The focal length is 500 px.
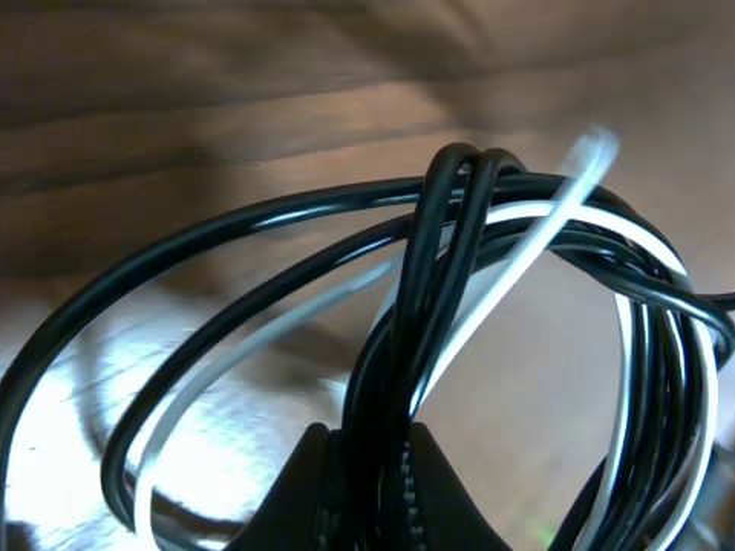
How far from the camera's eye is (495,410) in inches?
8.62

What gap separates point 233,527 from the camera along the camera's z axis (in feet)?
0.46

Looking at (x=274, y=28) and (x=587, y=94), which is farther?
(x=587, y=94)

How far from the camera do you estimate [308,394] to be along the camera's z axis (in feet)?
0.48

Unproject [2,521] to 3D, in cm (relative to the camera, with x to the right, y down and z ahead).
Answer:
(-7.0, 4.7, 9.5)

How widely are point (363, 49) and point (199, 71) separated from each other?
45 mm

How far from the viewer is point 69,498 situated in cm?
11.0

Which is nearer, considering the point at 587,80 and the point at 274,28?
the point at 274,28

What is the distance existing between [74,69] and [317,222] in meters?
0.06

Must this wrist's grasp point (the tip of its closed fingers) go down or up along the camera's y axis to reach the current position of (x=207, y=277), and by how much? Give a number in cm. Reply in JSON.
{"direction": "up", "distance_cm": 3.3}

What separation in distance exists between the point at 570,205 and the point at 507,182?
0.043ft

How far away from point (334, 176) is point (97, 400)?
0.08 metres

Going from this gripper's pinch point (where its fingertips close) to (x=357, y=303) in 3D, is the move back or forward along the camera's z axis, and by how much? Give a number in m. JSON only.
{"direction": "forward", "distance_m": 0.054}

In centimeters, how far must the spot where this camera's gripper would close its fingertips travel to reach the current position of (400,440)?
1.5

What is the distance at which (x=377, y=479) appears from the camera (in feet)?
0.27

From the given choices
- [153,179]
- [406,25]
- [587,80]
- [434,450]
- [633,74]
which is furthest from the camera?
[633,74]

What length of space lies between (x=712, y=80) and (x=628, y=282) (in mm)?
251

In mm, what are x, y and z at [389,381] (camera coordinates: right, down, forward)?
(4, 18, 84)

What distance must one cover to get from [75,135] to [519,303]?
0.556 feet

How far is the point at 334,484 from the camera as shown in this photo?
2.99 inches

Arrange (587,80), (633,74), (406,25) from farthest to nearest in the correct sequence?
(633,74) → (587,80) → (406,25)

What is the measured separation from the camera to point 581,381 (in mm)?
269

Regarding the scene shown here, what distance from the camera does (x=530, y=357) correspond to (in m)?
0.23

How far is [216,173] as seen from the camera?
0.369 feet

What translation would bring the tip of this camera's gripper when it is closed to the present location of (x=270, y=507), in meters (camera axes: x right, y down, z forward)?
(-0.012, -0.005, -0.033)

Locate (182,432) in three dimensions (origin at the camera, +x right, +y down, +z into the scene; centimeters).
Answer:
(-4.6, 3.9, 12.3)

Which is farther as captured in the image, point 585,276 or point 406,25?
point 585,276
